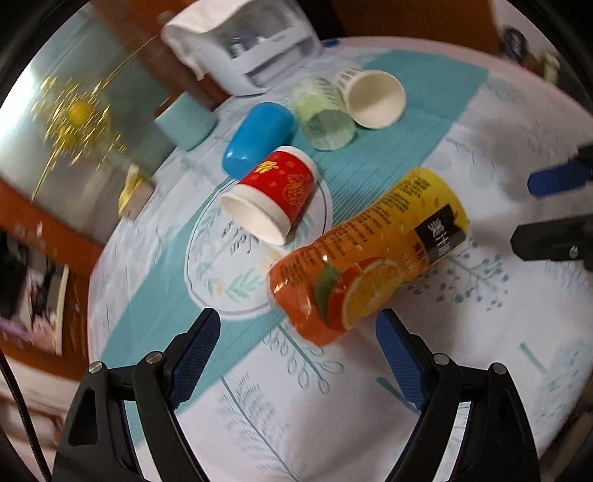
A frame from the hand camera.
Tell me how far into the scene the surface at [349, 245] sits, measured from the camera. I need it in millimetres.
approximately 119 mm
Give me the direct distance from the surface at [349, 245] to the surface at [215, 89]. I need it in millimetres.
approximately 674 mm
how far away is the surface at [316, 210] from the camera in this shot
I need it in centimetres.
approximately 21.7 cm
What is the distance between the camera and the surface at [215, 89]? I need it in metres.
approximately 0.520 m
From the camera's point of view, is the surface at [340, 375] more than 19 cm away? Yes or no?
no
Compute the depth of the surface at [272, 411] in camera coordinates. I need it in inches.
approximately 6.0 in
